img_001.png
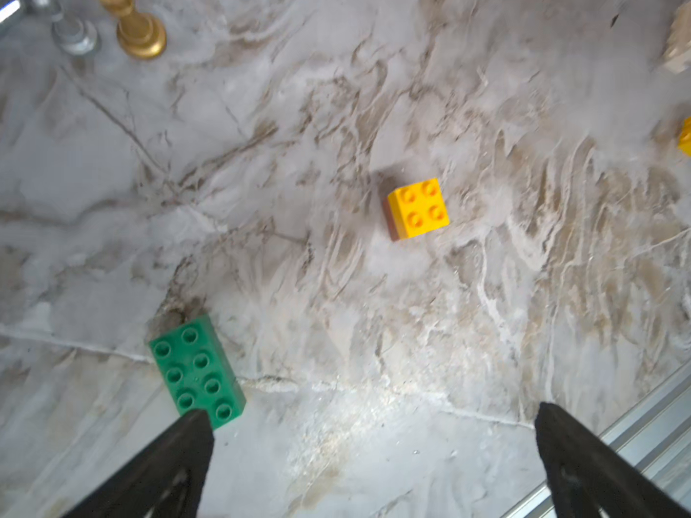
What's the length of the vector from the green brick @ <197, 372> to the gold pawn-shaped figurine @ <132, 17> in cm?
20.7 centimetres
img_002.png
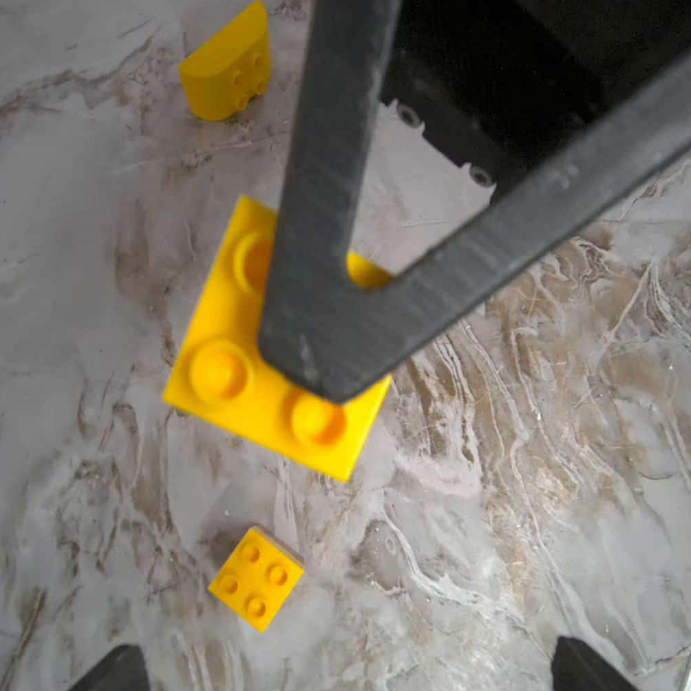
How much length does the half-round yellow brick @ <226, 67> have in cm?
6.0 centimetres
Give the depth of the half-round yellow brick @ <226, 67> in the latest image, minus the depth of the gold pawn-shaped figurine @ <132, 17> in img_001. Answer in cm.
6.2 centimetres
